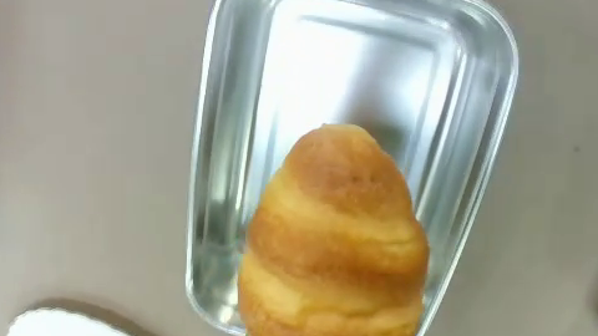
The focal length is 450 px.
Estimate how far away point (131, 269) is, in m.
0.296
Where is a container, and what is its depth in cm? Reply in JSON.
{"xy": [312, 47], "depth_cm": 21.9}
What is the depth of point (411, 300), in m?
0.105
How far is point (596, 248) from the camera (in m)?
0.246
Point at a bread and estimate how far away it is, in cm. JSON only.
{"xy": [334, 263], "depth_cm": 9.7}
